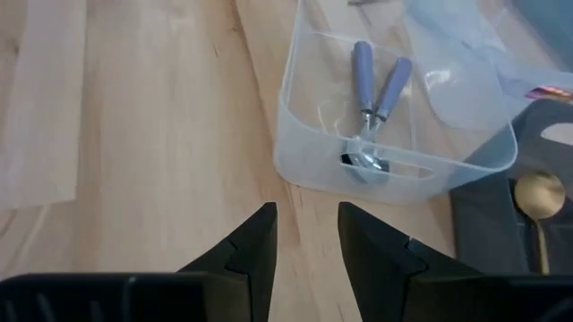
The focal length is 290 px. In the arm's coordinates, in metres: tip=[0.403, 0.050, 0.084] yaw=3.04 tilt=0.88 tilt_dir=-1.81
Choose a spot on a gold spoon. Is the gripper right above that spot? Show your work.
Gold spoon: at (540, 188)
Where the gripper would land: (277, 260)
Offset right in the picture ≈ 0.211 m
Offset up in the picture ≈ 0.059 m
Picture right, in the arm's axes = (cos(yaw), sin(yaw)) = (cos(3.04), sin(3.04)) = (-0.995, 0.101)
Picture up, in the arm's axes = (-sin(yaw), cos(yaw)) = (-0.101, -0.995)
Move = offset right * picture right + offset up * picture up = 0.211 * (-0.995, 0.101) + 0.059 * (-0.101, -0.995) = (-0.216, -0.037) m
Goal = tip + move = (0.403, 0.050) + (-0.216, -0.037) = (0.187, 0.013) m
Distance to move = sqrt((-0.216)^2 + (-0.037)^2) = 0.219 m
Lined up (within 0.02 m)? 0.219 >= 0.02, so no
